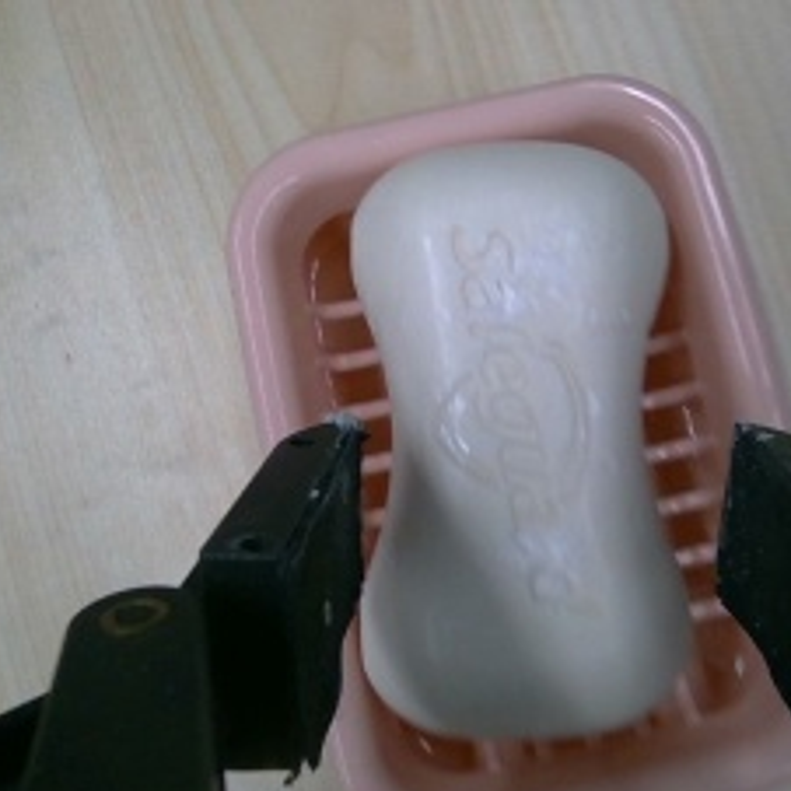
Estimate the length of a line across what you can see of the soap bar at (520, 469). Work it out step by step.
Actual span ~ 8.8 cm
Endpoints: (512, 144), (527, 735)
Apparent span = sqrt((527 - 512)**2 + (735 - 144)**2) = 591 px
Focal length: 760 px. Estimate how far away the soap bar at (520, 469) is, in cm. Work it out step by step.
Depth = focal length * actual span / apparent span = 760 * 8.8 / 591 = 11.3 cm
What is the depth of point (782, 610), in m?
0.083
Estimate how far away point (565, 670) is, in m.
0.106
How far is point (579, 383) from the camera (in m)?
0.108
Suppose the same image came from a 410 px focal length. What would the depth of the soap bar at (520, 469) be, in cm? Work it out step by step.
Depth = focal length * actual span / apparent span = 410 * 8.8 / 591 = 6.1 cm
